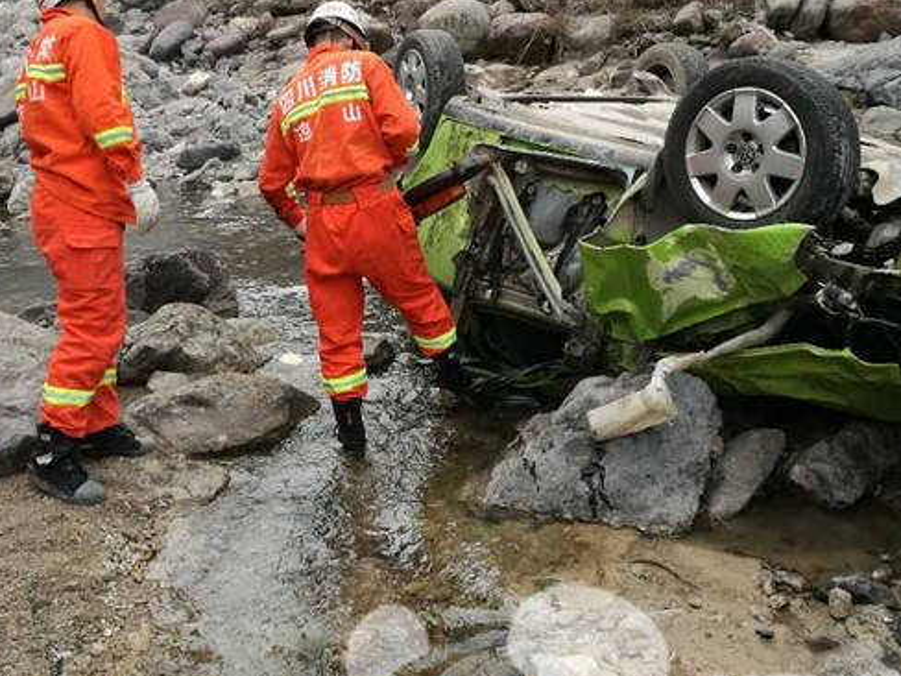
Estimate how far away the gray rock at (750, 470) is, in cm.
312.5
